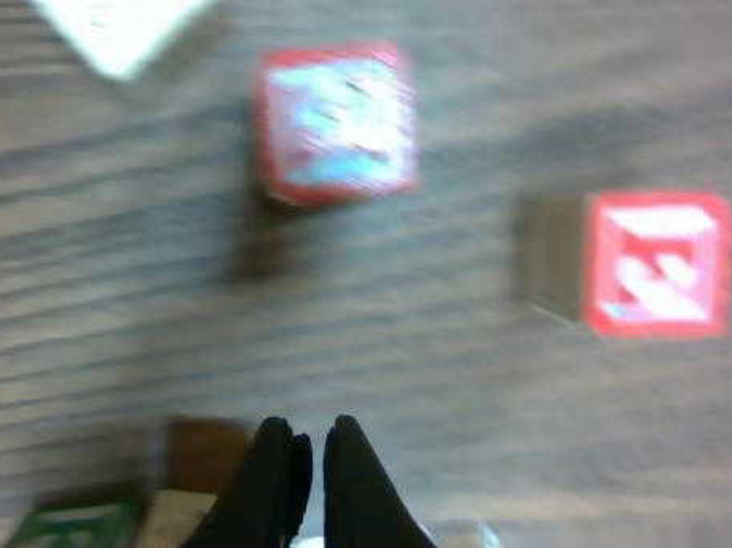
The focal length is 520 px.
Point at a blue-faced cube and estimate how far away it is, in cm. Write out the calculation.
Position in the image: (334, 125)
Edges: (329, 47), (341, 201)
Apparent size = √((341 - 329)² + (201 - 47)²) = 154 px
Real size ≈ 3.0 cm
Distance = focal length · real size / apparent size = 520 · 3.0 / 154 = 10.1 cm
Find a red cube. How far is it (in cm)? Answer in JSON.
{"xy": [661, 265], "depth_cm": 10.8}
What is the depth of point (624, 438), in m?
0.145
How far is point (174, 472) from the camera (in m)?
0.143
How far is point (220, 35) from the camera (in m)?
0.129
